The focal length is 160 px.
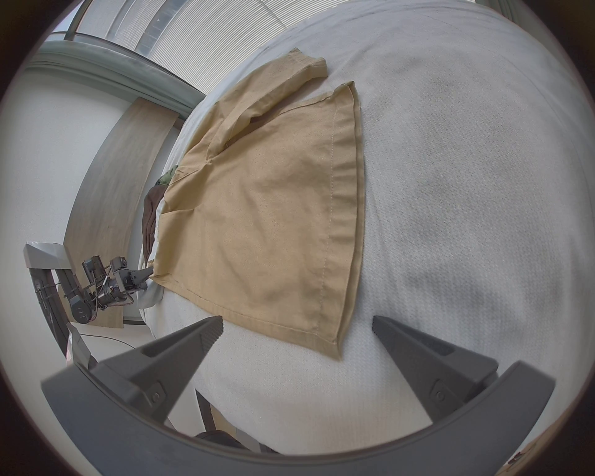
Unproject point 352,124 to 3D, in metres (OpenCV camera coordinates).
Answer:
(0.049, -0.101, 0.120)

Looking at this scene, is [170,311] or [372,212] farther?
[170,311]

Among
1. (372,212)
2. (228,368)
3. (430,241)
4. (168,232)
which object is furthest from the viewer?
(168,232)

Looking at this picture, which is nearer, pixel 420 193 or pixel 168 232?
pixel 420 193

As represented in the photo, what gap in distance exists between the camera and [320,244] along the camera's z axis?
0.393ft

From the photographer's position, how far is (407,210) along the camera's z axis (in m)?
0.087

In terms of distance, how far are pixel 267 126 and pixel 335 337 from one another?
244 millimetres

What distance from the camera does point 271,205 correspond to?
6.30 inches

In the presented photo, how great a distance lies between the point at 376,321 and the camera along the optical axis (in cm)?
8.2

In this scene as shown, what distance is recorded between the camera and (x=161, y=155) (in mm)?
828

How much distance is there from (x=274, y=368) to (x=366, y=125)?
0.744 feet

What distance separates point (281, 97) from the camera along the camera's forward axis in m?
0.167

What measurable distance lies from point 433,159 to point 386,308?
3.96 inches

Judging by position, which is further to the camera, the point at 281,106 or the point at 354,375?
the point at 281,106

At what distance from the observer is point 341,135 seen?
0.413 feet

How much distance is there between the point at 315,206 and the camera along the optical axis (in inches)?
5.08

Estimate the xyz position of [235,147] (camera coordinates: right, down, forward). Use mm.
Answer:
(-89, -133, 207)

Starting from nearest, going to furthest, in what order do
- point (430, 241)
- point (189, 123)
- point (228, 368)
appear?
point (430, 241) → point (228, 368) → point (189, 123)

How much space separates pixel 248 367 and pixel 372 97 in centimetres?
29.3

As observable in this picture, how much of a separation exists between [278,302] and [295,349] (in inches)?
1.61

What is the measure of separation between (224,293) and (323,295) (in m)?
0.129

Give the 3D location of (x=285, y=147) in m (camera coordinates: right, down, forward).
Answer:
(-0.013, -0.101, 0.166)

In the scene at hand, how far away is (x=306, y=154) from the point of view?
14.6cm
